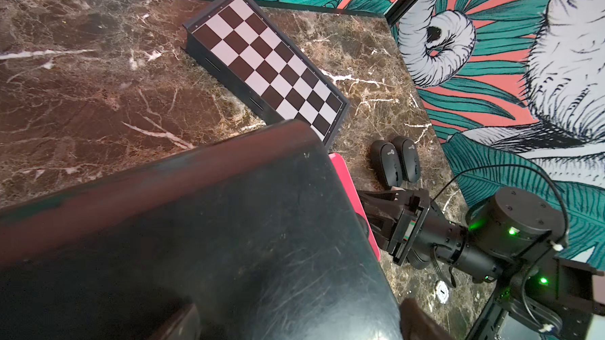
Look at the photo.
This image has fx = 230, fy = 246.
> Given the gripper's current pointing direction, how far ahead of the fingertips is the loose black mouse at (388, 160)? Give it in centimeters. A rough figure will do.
Roughly 34 cm.
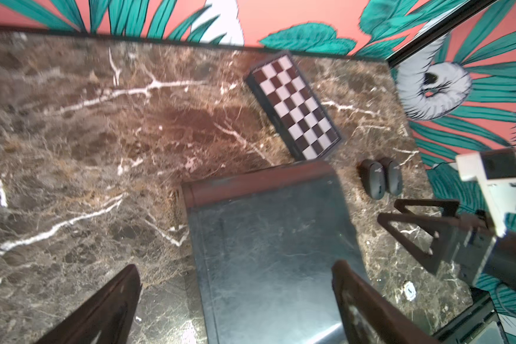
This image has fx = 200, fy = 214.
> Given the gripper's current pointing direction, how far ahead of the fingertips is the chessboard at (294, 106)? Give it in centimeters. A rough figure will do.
Roughly 39 cm.
